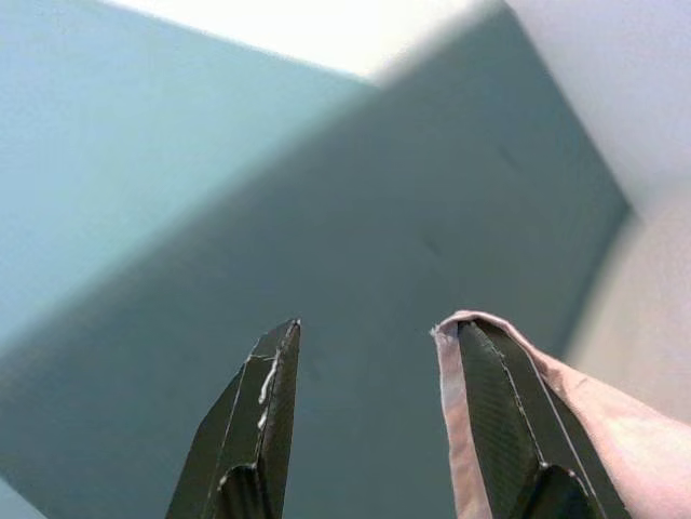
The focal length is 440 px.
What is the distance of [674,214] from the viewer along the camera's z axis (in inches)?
31.85

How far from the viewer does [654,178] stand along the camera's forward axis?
823mm

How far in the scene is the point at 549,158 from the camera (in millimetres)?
757

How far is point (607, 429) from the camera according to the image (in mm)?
88

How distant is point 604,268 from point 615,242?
6.1 centimetres

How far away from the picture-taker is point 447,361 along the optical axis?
0.400 ft

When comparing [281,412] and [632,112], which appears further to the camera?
[632,112]

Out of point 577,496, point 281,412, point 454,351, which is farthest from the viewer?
point 454,351

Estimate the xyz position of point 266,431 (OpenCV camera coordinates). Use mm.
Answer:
(-14, 29, 74)

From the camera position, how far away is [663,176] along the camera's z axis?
812mm

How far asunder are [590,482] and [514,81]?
2.700 ft

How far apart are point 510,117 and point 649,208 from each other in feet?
1.139

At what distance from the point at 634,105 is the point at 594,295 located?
1.151 feet

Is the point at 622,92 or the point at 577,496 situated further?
the point at 622,92

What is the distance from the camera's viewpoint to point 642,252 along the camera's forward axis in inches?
30.88

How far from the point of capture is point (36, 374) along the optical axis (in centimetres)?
32.9

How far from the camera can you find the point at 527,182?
0.735m

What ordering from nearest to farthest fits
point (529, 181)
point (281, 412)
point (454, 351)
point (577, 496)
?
point (577, 496)
point (281, 412)
point (454, 351)
point (529, 181)

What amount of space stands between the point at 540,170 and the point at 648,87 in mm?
240

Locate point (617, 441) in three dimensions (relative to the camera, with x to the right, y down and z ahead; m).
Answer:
(0.053, 0.035, 0.085)

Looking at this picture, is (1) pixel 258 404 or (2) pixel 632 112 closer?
(1) pixel 258 404

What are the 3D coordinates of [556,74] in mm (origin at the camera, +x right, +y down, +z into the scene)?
(389, -346, 808)

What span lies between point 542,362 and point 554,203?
0.737m
